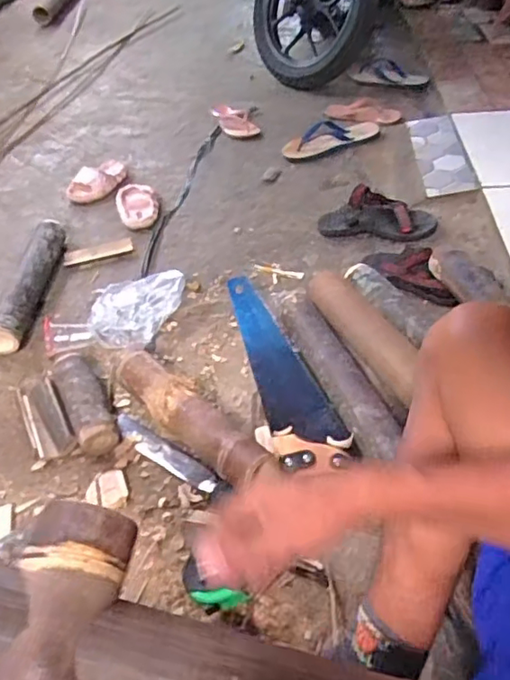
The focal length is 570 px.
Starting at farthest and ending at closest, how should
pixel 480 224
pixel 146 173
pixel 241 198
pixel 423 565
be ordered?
pixel 146 173 > pixel 241 198 > pixel 480 224 > pixel 423 565

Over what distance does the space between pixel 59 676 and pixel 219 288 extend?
2.736 ft

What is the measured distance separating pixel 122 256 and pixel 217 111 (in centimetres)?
65.0

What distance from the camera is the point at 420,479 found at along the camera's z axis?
0.432 meters

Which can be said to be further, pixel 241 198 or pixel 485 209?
pixel 241 198

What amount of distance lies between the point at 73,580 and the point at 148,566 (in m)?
0.396

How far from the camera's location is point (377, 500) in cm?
43.9

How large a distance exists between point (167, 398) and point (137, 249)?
0.506 meters

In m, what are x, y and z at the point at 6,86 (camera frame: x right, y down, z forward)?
(-0.884, -0.911, 2.078)

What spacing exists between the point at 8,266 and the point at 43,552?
0.988 m

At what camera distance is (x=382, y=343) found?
36.72 inches

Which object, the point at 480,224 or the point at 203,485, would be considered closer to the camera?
the point at 203,485

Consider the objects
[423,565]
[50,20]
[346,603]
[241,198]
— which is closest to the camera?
[423,565]

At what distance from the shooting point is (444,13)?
2010mm

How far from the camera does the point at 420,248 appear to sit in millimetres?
1147

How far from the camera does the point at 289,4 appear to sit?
1.714 meters

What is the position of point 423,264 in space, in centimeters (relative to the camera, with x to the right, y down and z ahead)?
(32.6, -14.6, 107.0)

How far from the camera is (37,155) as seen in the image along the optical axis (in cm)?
163.6

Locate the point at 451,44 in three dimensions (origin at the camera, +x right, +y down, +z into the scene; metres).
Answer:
(0.641, -0.965, 1.747)

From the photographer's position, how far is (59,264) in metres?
1.265

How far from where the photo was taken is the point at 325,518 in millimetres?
443

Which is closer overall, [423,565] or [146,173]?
[423,565]

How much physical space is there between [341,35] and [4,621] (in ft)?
5.968
